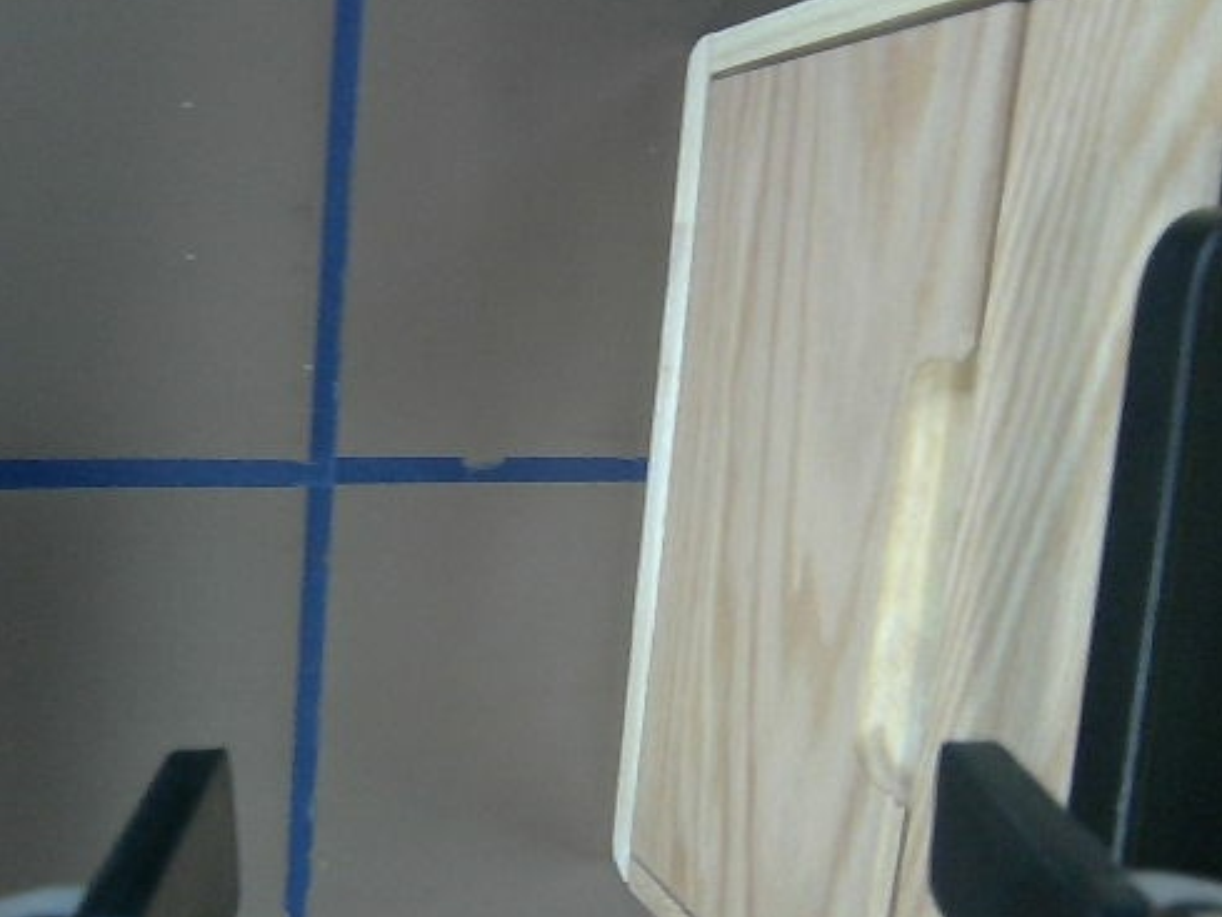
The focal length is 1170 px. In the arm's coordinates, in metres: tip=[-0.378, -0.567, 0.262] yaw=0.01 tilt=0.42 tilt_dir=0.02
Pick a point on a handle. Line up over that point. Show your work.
Handle: at (1190, 530)
Going straight down, the gripper lands at: (218, 466)
Gap right in the image ≈ 0.131 m
Gap up in the image ≈ 0.018 m (measured in the arm's xy plane; from this camera angle, the point appears below the landing spot)
Image right, in the arm's axes = (cos(yaw), sin(yaw)) = (cos(0.01), sin(0.01)) = (1.000, 0.010)
Image up, in the arm's axes = (-sin(yaw), cos(yaw)) = (-0.010, 1.000)
Move = gap right · image right + gap up · image up = 0.131 · (1.000, 0.010) + 0.018 · (-0.010, 1.000) = (0.131, 0.019) m
Target = tip + move = (-0.378, -0.567) + (0.131, 0.019) = (-0.247, -0.548) m
Distance to move = √(0.131² + 0.019²) = 0.132 m
Lined up before moving (within 0.02 m)? 0.132 ≥ 0.02, so no
